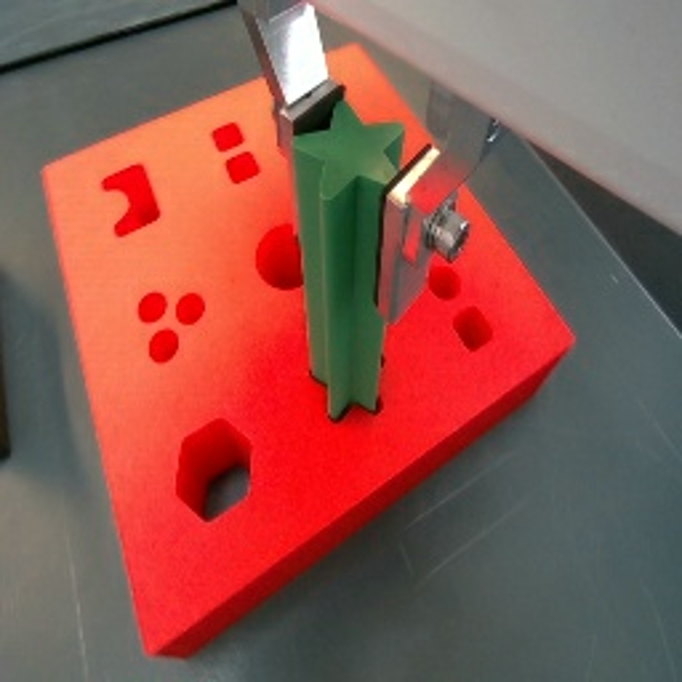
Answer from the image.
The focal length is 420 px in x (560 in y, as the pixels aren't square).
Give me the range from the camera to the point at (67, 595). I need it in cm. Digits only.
21.1
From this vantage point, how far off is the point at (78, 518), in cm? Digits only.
22.5
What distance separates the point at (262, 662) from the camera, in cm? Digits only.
20.2
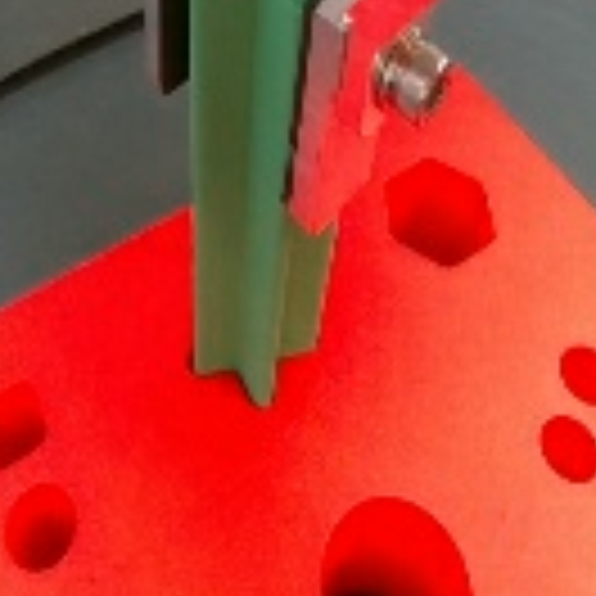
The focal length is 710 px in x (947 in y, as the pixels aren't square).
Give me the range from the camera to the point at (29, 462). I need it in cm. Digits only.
17.9
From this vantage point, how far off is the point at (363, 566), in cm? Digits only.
20.2
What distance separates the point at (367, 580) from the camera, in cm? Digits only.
20.7
